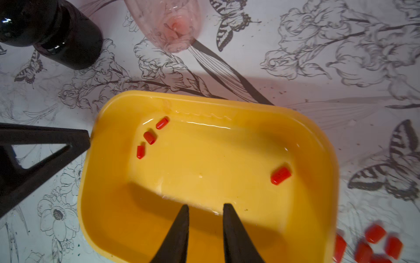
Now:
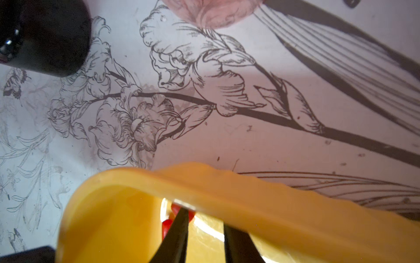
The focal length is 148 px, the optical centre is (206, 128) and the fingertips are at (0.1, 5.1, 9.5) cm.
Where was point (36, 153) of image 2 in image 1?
[42, 121]
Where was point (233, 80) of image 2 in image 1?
[178, 75]
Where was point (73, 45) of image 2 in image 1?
[89, 52]
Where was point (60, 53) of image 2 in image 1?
[80, 55]
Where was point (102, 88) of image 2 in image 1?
[105, 77]
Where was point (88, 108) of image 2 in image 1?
[93, 89]
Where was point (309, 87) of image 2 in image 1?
[206, 79]
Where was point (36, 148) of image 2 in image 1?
[43, 117]
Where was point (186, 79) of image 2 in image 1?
[156, 74]
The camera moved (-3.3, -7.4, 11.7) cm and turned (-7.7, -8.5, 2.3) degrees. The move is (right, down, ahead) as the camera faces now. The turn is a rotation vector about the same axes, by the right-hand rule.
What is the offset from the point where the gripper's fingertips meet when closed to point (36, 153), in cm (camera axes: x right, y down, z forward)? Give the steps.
In image 1: (42, 121)
Lens distortion: small
Corrected for the turn = (42, 121) rotated by (7.7, 8.5, -2.3) degrees = (82, 109)
Disparity in x = 82 - 36 = 46 px
Pixels from centre = 82 - 206 = -124 px
Depth = (focal length * move right - pixels from centre * move ahead) / disparity = (148 * (-3.3) - (-124) * 11.7) / 46 = (-488.4 - (-1450.8)) / 46 = 962.4 / 46 = 20.9 cm
Right of the camera ~ -24.1 cm
Down from the camera ~ 3.3 cm
From the fingertips = (right, down, depth) - fingertips = (-24.1, 3.3, 20.9) - (0.1, 5.1, 9.5) = (-24.2, -1.8, 11.4) cm
Between the fingers? no
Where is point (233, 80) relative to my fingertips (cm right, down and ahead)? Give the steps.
In image 1: (178, 75)
Lens distortion: small
Corrected for the turn = (178, 75) rotated by (7.7, 8.5, -2.3) degrees = (197, 53)
Disparity in x = 197 - 233 = -36 px
Pixels from centre = 197 - 206 = -9 px
Depth = (focal length * move right - pixels from centre * move ahead) / disparity = (148 * (-3.3) - (-9) * 11.7) / (-36) = (-488.4 - (-105.3)) / (-36) = -383.1 / (-36) = 10.6 cm
Right of the camera ~ 1.9 cm
Down from the camera ~ -3.2 cm
From the fingertips = (right, down, depth) - fingertips = (1.9, -3.2, 10.6) - (0.1, 5.1, 9.5) = (1.8, -8.3, 1.1) cm
Between the fingers? no
